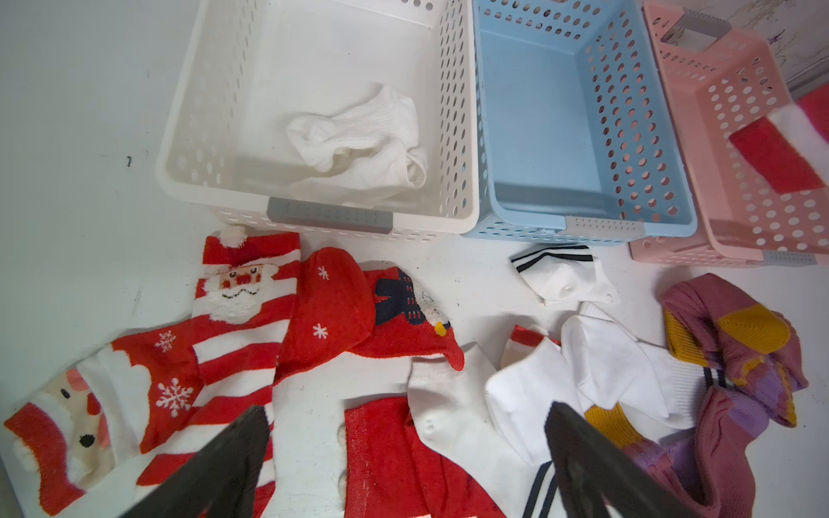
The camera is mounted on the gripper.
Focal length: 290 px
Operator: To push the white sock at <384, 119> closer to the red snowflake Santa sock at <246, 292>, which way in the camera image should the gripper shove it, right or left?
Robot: left
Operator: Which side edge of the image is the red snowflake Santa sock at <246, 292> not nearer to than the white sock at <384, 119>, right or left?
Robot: right
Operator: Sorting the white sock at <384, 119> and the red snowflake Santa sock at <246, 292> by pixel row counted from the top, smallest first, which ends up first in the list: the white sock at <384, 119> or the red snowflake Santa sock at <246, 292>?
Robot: the white sock
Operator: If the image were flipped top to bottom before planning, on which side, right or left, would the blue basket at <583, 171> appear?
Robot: right
